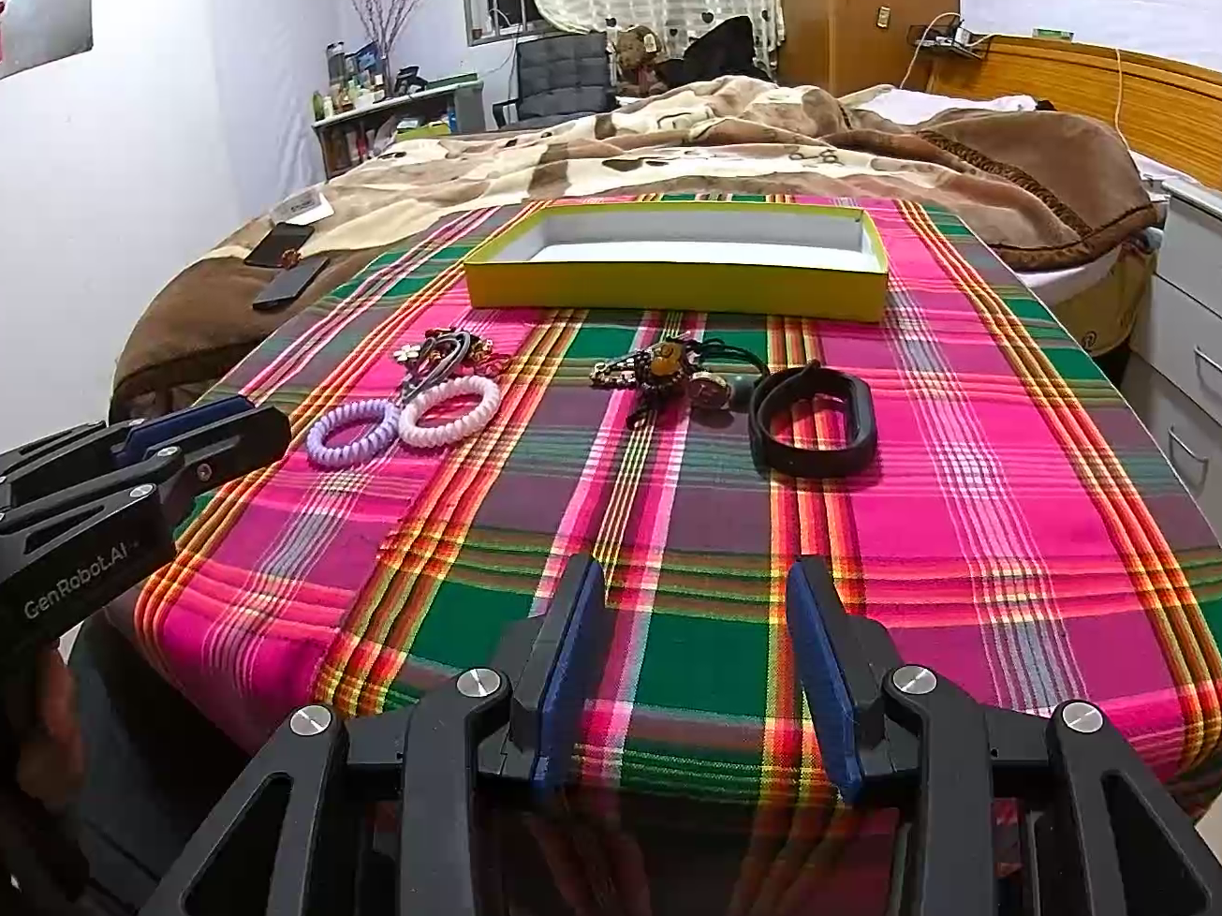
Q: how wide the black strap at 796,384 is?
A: 5.2 cm
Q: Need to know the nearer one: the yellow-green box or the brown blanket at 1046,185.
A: the yellow-green box
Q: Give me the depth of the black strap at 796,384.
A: 26.0 cm
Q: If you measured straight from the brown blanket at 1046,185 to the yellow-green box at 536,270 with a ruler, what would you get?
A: 88.2 cm
